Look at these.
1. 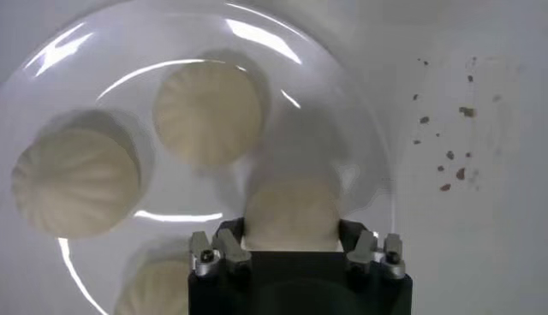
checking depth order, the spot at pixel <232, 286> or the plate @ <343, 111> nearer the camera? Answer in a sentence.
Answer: The spot at pixel <232, 286> is in front.
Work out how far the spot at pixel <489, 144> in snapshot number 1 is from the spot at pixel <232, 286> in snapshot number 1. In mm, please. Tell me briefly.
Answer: About 262 millimetres apart.
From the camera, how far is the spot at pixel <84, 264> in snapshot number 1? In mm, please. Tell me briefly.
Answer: 232 millimetres.
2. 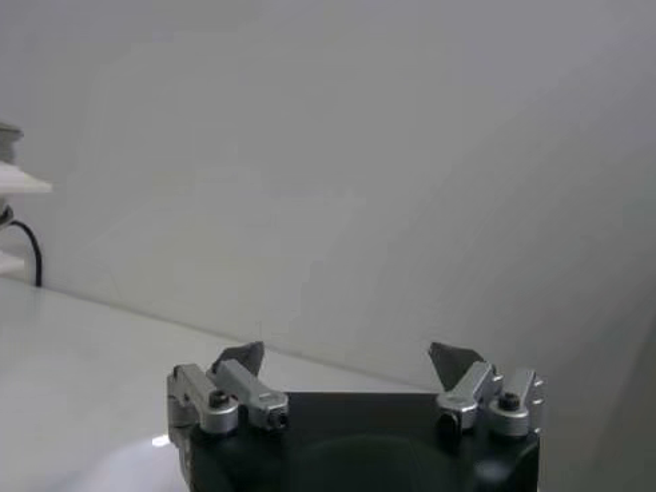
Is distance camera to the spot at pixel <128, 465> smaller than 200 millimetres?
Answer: Nope.
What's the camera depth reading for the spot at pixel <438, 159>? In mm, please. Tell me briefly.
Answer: Estimated at 558 millimetres.
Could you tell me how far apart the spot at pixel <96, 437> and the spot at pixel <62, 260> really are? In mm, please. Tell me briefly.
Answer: approx 350 millimetres
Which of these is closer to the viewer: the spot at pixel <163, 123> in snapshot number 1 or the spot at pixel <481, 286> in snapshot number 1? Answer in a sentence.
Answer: The nearer one is the spot at pixel <163, 123> in snapshot number 1.
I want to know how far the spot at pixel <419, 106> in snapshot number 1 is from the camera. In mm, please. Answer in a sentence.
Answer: I'd estimate 252 millimetres.
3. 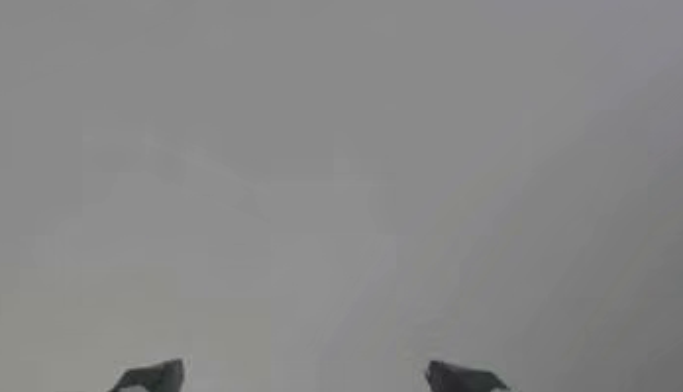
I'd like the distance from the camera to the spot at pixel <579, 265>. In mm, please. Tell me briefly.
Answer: 587 millimetres from the camera.
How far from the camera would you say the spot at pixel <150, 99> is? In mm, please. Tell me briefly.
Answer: Roughly 604 millimetres from the viewpoint.
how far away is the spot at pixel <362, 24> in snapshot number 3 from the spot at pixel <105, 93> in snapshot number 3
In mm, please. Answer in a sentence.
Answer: I'd say 252 millimetres.
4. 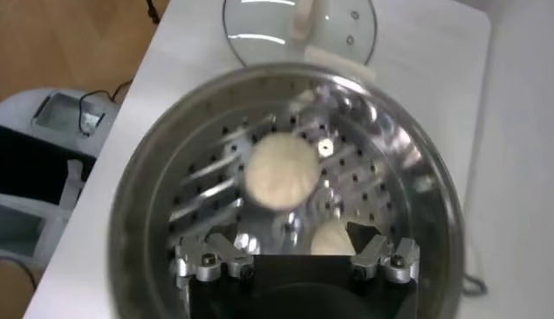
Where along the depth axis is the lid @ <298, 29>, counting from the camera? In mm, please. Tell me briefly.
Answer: Close to 490 millimetres.
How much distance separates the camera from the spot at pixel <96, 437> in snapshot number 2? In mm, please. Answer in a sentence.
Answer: That's 362 millimetres.
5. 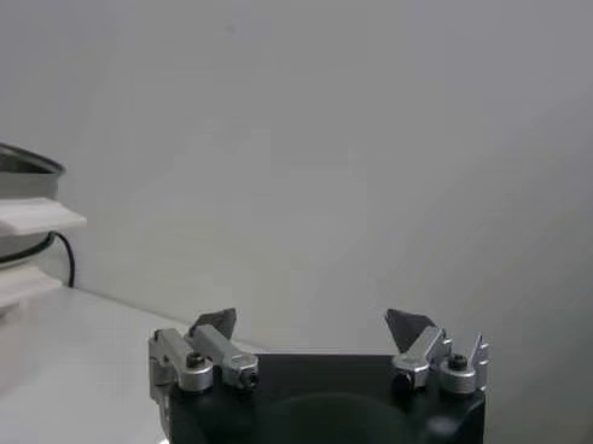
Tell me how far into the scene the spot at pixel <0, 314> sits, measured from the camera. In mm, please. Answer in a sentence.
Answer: The spot at pixel <0, 314> sits about 348 millimetres away.
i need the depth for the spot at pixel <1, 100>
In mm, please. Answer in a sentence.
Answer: Its depth is about 644 millimetres.
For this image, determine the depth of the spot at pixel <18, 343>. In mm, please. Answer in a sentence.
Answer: It's roughly 382 millimetres from the lens.
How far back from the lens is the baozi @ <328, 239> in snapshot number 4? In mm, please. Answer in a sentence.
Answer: I'd estimate 273 millimetres.
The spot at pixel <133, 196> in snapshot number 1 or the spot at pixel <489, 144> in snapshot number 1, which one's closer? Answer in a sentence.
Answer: That's the spot at pixel <133, 196> in snapshot number 1.
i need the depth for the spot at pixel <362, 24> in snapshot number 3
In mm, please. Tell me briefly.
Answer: Around 584 millimetres.
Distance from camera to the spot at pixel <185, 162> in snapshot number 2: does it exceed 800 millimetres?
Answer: Nope.
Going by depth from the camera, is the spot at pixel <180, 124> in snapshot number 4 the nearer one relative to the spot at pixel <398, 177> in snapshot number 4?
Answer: Yep.
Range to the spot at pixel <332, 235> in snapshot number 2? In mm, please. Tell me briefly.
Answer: Looks like 586 millimetres.
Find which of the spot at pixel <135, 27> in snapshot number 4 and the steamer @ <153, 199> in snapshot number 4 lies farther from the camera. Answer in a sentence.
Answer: It's the spot at pixel <135, 27> in snapshot number 4.
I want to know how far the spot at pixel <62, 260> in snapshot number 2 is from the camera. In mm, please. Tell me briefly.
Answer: 622 millimetres, roughly.
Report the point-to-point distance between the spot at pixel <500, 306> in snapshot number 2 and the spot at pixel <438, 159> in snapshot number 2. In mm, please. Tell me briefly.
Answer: Just about 211 millimetres.
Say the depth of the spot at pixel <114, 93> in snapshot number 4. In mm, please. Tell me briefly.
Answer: 1203 millimetres.
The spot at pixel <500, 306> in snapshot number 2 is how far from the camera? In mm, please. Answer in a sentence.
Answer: It's roughly 581 millimetres from the lens.
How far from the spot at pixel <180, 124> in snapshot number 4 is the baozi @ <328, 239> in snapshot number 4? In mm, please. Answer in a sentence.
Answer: It comes to 177 millimetres.
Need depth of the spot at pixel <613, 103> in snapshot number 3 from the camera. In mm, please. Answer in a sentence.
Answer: The spot at pixel <613, 103> in snapshot number 3 sits about 577 millimetres away.
